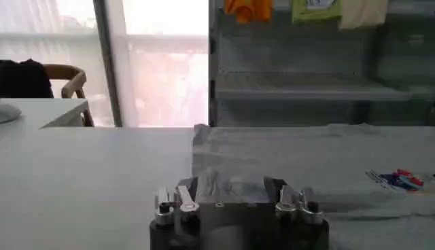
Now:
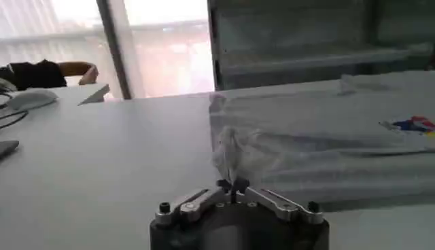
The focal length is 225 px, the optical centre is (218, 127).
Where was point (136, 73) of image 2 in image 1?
[127, 83]
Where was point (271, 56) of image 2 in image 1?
[270, 83]
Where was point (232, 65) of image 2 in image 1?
[227, 88]
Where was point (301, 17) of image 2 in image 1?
[303, 45]
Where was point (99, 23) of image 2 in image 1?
[94, 28]
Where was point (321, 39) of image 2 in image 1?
[322, 69]
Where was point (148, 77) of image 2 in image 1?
[140, 88]
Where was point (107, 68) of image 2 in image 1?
[97, 75]
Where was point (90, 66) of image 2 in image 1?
[77, 72]
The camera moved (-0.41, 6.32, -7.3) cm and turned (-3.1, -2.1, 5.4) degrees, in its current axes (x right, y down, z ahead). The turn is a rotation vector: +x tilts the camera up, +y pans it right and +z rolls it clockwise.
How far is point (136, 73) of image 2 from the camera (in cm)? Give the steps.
In image 1: (127, 83)
Lens distortion: small
Corrected for the turn = (127, 83) rotated by (3.1, 2.1, -5.4) degrees = (131, 79)
Disparity in y = 79 - 73 = 6 px, too small to triangulate
Depth ≈ 165.2 cm
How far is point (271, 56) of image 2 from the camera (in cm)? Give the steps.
In image 1: (270, 83)
Lens distortion: small
Corrected for the turn = (270, 83) rotated by (3.1, 2.1, -5.4) degrees = (274, 65)
Disparity in y = 65 - 56 = 9 px, too small to triangulate
Depth ≈ 117.5 cm
